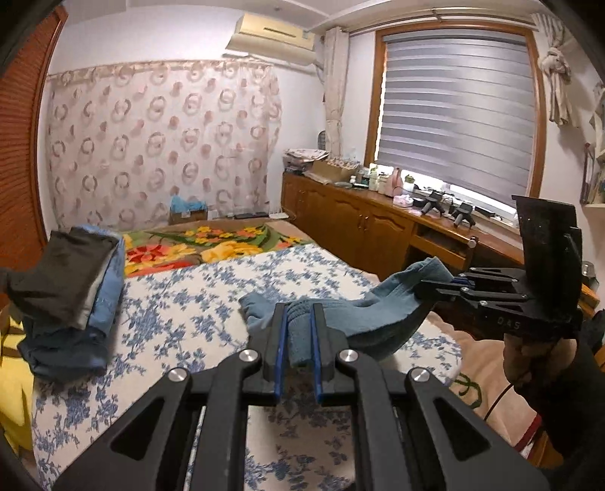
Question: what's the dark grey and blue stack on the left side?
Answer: It's a pile of folded clothes.

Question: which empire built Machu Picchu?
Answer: The Inca Empire built Machu Picchu.

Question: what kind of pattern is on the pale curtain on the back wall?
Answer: Rings and small spots

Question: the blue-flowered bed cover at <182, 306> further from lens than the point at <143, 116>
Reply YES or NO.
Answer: NO

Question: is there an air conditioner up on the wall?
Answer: Yes, near the ceiling.

